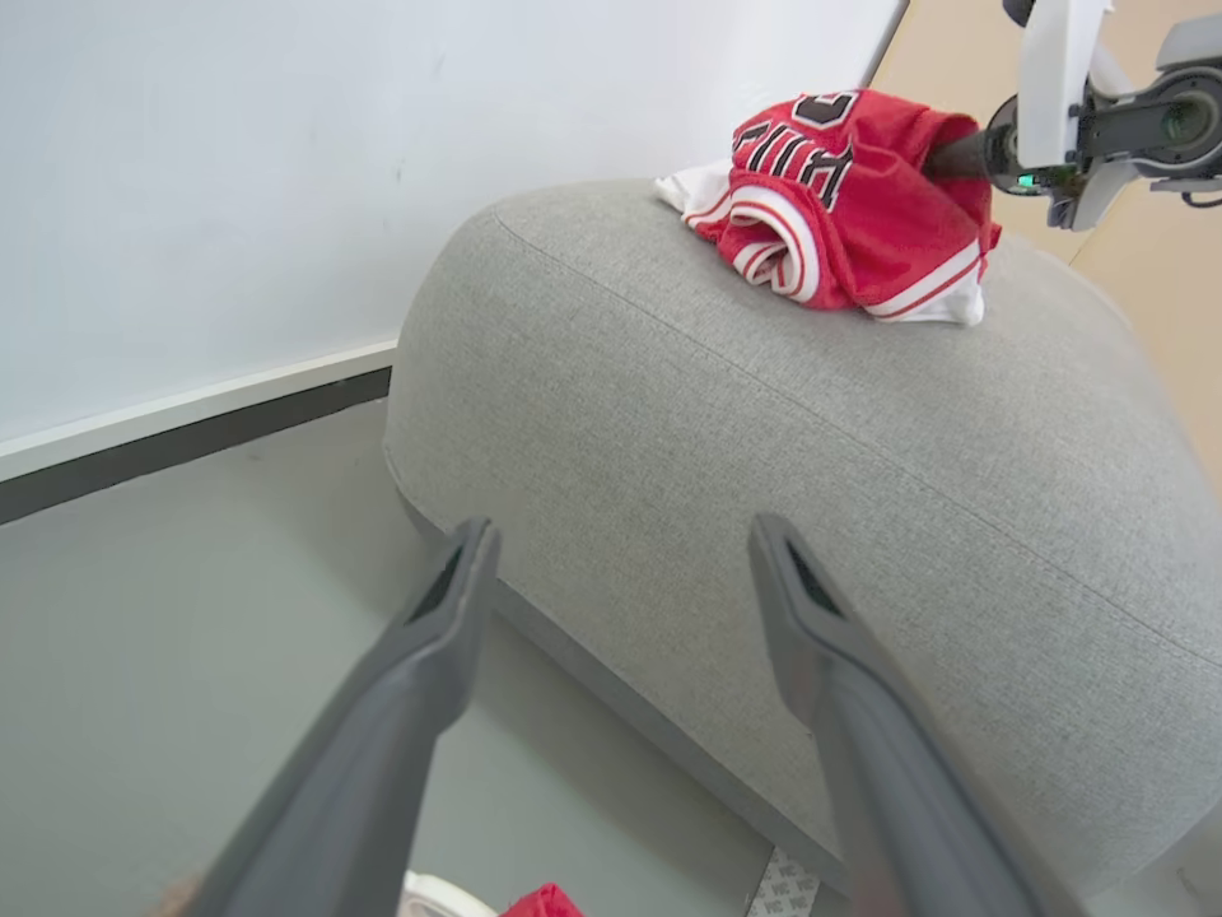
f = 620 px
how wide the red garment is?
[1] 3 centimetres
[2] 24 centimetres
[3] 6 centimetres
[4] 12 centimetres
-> [4] 12 centimetres
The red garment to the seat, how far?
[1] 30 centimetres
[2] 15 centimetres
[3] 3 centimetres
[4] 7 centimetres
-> [2] 15 centimetres
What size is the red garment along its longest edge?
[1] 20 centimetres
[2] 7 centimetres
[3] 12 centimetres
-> [1] 20 centimetres
